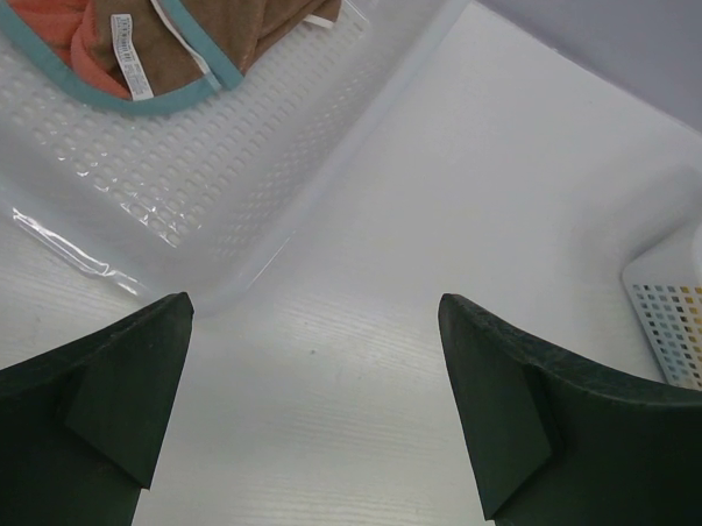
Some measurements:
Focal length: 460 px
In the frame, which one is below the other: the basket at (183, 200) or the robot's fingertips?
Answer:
the robot's fingertips
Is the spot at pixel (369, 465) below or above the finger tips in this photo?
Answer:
below
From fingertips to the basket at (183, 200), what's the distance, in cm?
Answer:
~21.9 centimeters
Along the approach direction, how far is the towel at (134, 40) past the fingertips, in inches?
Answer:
~9.2 inches
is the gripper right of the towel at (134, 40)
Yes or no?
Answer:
yes
